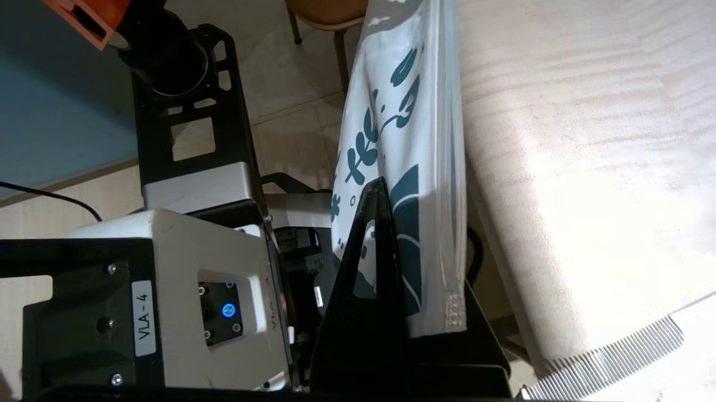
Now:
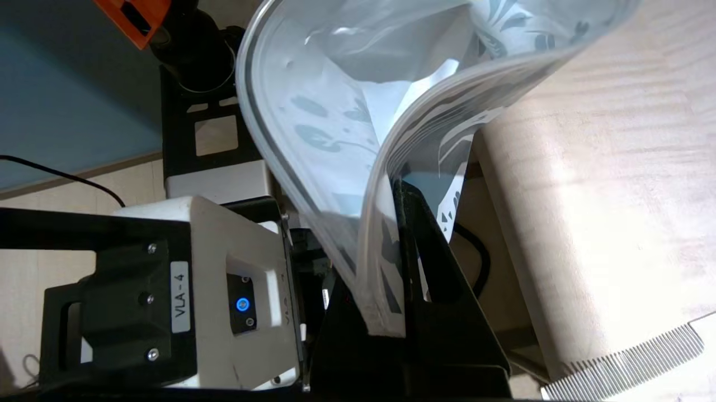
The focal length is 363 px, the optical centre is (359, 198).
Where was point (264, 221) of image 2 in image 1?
[244, 225]
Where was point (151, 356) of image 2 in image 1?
[115, 382]
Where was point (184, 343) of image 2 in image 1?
[147, 367]
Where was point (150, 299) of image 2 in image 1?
[111, 323]
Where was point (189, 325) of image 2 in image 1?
[155, 346]
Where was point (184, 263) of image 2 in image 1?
[147, 283]
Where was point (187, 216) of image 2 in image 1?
[149, 233]
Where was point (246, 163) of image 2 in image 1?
[224, 166]
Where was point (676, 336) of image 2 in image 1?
[656, 329]
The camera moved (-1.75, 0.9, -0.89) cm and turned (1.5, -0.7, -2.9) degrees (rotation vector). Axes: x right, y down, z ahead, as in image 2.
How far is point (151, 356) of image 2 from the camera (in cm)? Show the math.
In image 1: (115, 382)
Lens distortion: small
With the camera's turn undone = (115, 382) rotated by (-1.5, 0.7, 2.9) degrees = (109, 380)
Disparity in x = 109 − 151 = -42 px
Pixels from centre = 109 − 359 = -250 px
Depth = (focal length × move right − pixels from centre × move ahead) ÷ disparity = (363 × (-1.75) − (-250) × (-0.89)) ÷ (-42) = (-635.25 − 222.5) ÷ (-42) = -857.75 ÷ (-42) = 20.4 cm
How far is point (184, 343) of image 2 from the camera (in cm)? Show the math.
In image 1: (147, 367)
Lens distortion: small
With the camera's turn undone = (147, 367) rotated by (-1.5, 0.7, 2.9) degrees = (142, 366)
Disparity in x = 142 − 184 = -42 px
Pixels from centre = 142 − 359 = -217 px
Depth = (focal length × move right − pixels from centre × move ahead) ÷ disparity = (363 × (-1.75) − (-217) × (-0.89)) ÷ (-42) = (-635.25 − 193.13) ÷ (-42) = -828.38 ÷ (-42) = 19.7 cm
